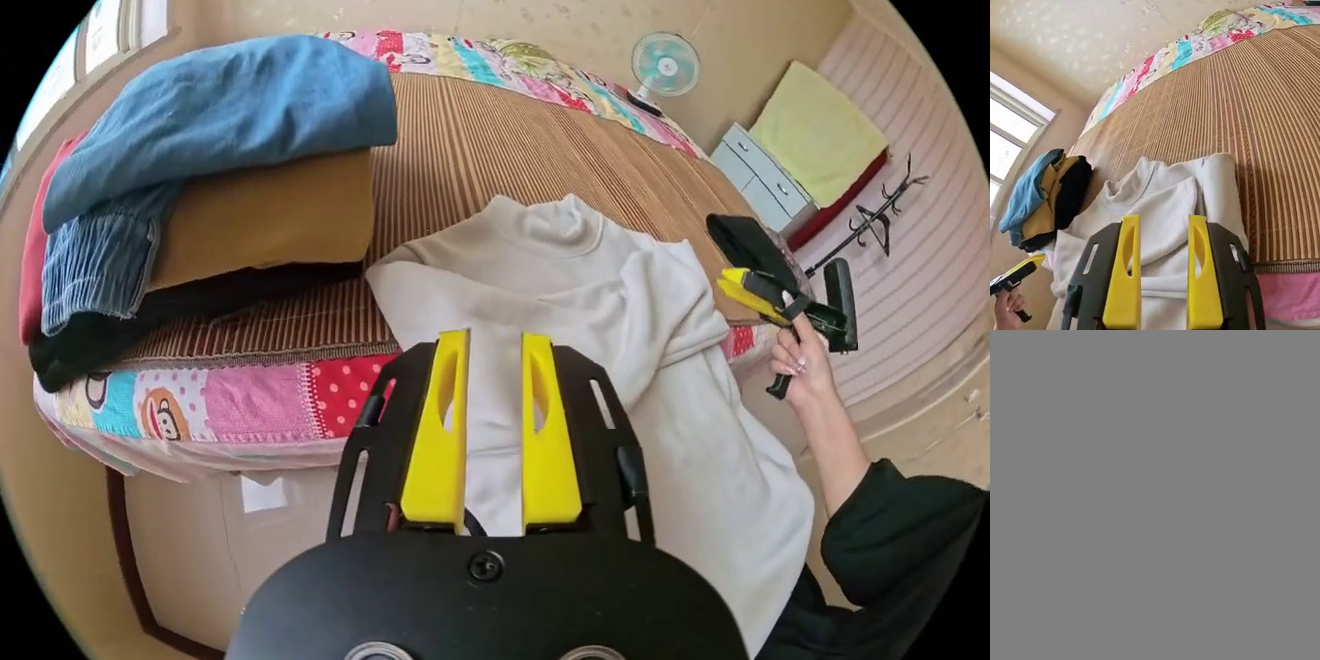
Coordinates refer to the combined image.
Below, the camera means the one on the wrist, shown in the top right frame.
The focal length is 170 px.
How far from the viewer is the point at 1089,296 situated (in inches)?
2.14

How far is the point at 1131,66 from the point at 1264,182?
1.76 meters

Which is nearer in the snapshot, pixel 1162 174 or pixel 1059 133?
pixel 1162 174

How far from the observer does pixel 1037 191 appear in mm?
467

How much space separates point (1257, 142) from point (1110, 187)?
0.37 m

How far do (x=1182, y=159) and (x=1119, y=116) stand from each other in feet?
2.11

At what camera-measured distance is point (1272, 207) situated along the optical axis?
0.635ft

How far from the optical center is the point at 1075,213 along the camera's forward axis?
57.3 centimetres

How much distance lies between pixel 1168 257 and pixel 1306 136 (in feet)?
0.97

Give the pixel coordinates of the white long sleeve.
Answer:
(1161, 209)

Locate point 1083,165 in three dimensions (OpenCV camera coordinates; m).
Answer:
(-0.285, -0.009, 0.682)

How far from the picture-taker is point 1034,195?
0.46 metres

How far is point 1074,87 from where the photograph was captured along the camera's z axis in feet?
6.14

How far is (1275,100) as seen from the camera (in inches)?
12.40

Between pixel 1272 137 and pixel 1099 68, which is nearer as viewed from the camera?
pixel 1272 137

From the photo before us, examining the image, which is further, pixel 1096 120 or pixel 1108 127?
pixel 1096 120

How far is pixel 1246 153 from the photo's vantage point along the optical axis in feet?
0.92

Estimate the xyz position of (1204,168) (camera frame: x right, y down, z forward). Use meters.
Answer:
(0.069, 0.003, 0.238)
